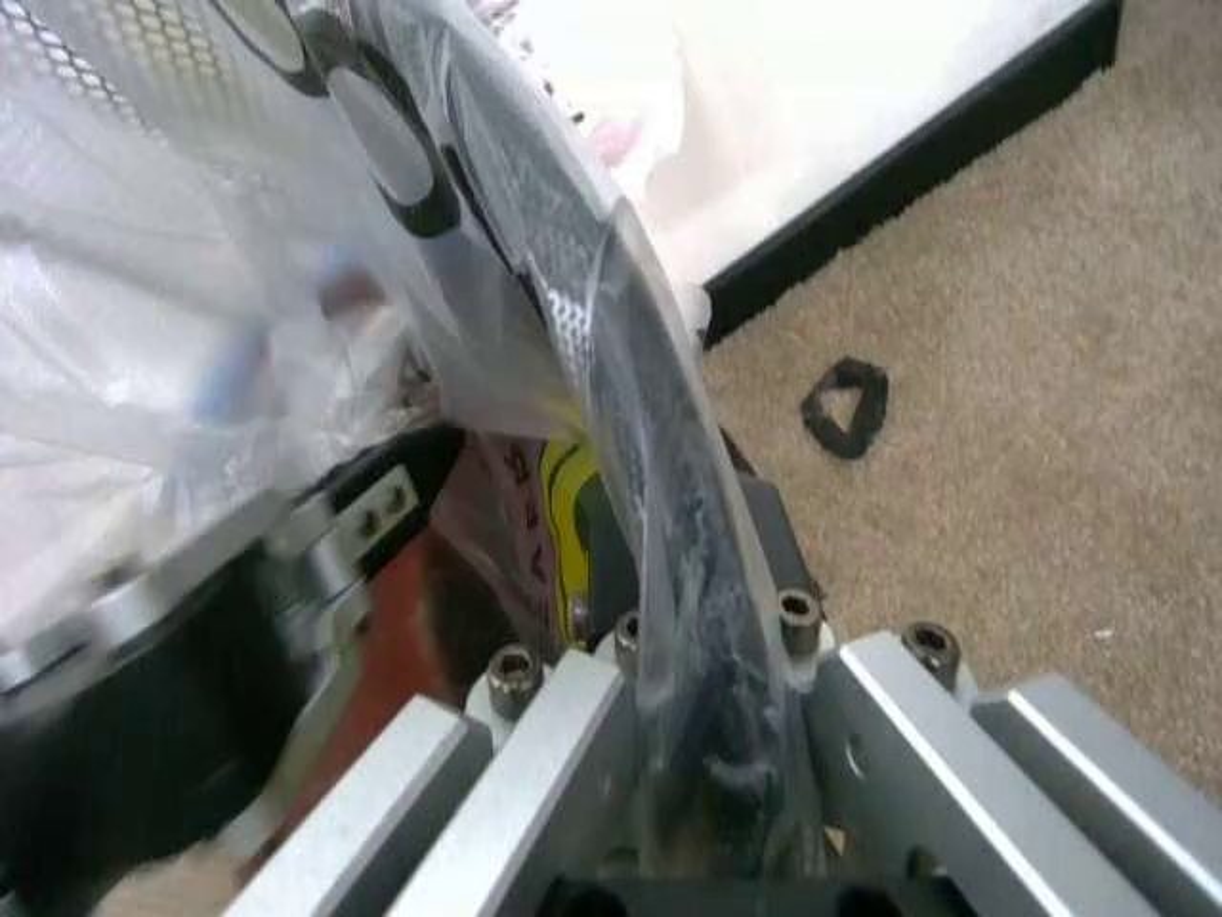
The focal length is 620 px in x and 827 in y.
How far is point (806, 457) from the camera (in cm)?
47.7
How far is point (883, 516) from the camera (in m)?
0.433
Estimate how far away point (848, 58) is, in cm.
44.5
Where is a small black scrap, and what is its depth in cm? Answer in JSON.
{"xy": [850, 373], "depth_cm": 48.8}
